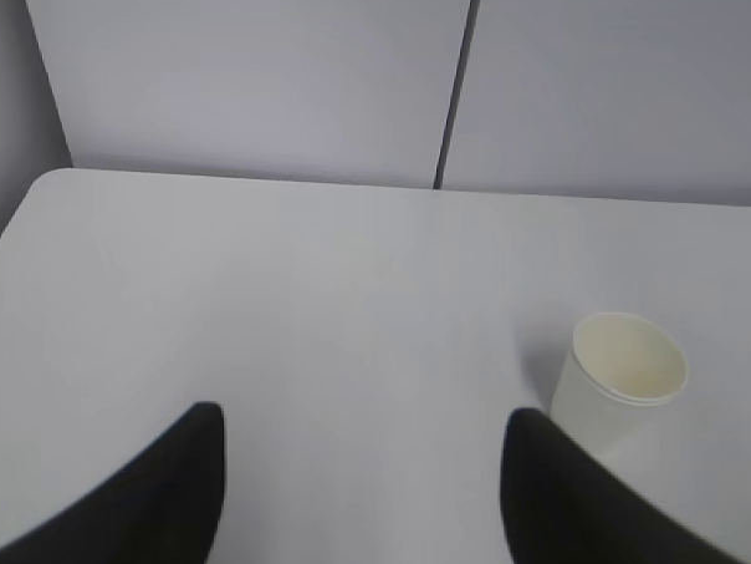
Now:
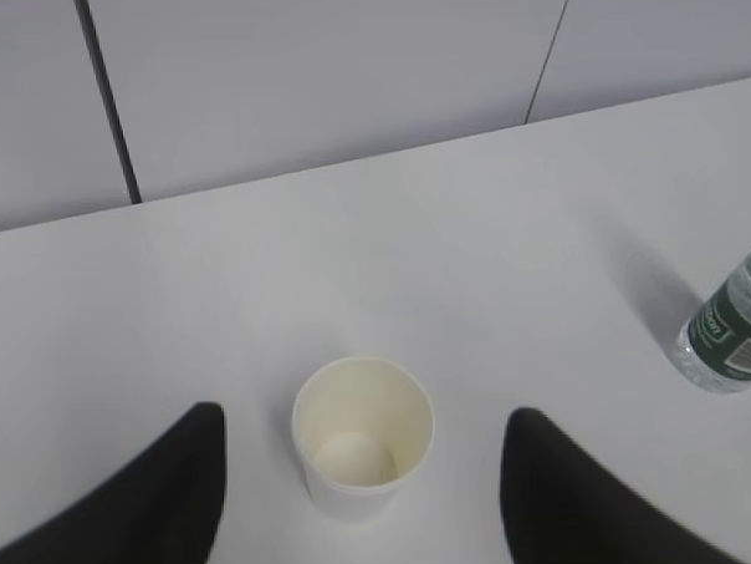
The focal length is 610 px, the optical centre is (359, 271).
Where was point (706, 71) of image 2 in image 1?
out of view
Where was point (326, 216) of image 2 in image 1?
[587, 231]
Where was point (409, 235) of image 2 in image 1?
[660, 263]
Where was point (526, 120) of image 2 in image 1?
out of view
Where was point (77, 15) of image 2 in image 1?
[460, 39]
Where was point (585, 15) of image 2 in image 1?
out of view
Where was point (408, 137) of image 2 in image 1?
[669, 190]
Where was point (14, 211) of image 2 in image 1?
[354, 174]
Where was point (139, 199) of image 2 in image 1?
[439, 187]
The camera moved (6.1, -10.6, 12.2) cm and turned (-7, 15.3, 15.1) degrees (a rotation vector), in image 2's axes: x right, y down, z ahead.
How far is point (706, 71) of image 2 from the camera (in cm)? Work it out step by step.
In image 1: out of view, so can't triangulate
Depth ~ 71.1 cm
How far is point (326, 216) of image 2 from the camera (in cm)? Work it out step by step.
In image 1: (587, 231)
Lens distortion: small
With the camera's turn undone = (587, 231) rotated by (7, -15.3, -15.1) degrees = (392, 125)
Parallax in y = 125 - 216 = -91 px
Pixels from centre = 125 - 271 = -146 px
Depth = (focal length * move down - pixels from centre * move ahead) / parallax = (610 * (-10.6) - (-146) * 12.2) / (-91) = (-6466 - (-1781.2)) / (-91) = -4684.8 / (-91) = 51.5 cm
